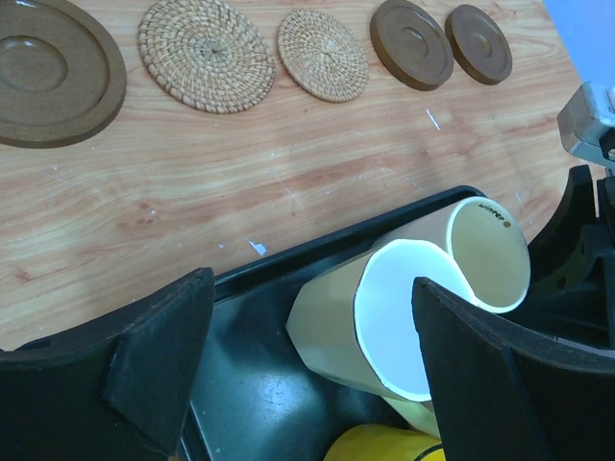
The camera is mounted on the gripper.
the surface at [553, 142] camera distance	51.0 centimetres
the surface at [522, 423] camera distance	6.9 centimetres
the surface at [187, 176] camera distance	27.0 centimetres
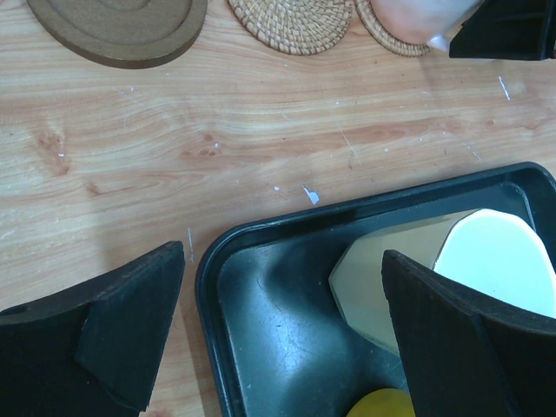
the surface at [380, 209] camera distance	26.4 centimetres
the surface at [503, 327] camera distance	6.7 centimetres
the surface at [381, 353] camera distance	25.3 centimetres
